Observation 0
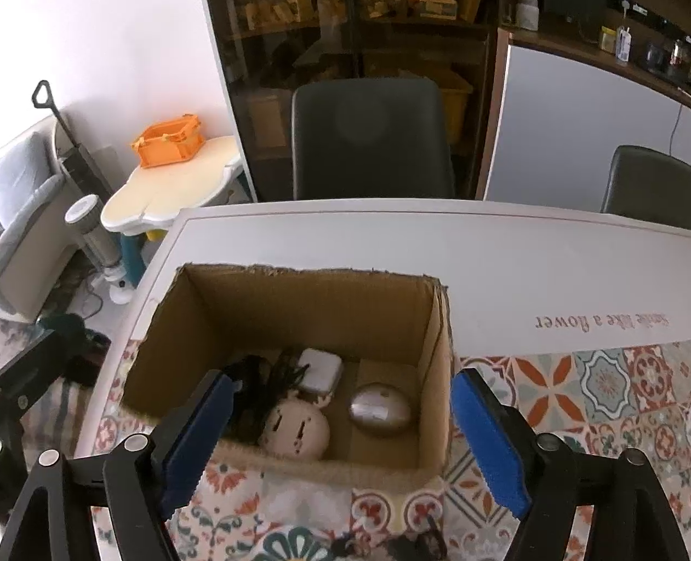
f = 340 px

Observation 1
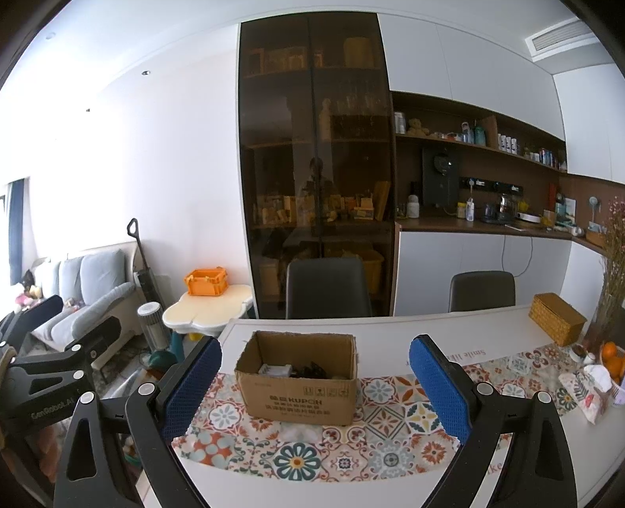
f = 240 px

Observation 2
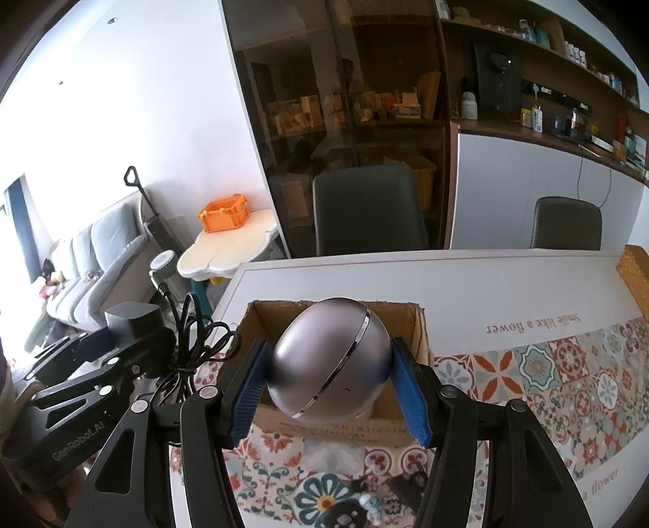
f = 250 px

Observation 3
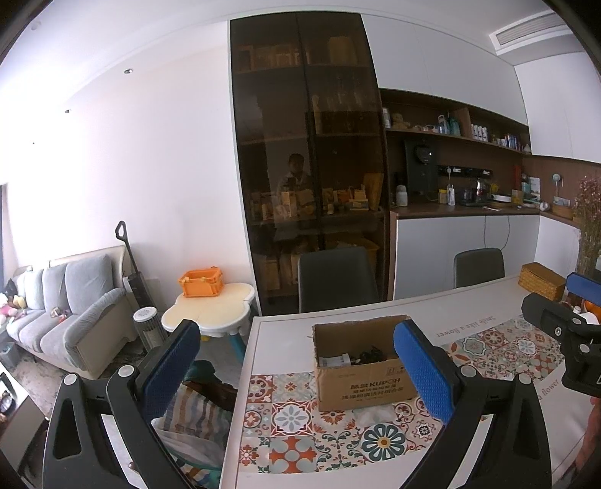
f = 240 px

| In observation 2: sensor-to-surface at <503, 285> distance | 47 centimeters |
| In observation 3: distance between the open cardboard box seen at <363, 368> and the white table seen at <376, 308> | 47 centimeters |
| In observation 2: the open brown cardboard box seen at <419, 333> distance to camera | 28 centimeters |
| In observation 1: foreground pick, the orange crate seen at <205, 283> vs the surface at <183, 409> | the surface at <183, 409> |
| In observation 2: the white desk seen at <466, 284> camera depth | 49 centimeters |
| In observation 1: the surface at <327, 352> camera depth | 53 centimeters |
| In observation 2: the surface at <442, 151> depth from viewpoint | 95 centimeters |
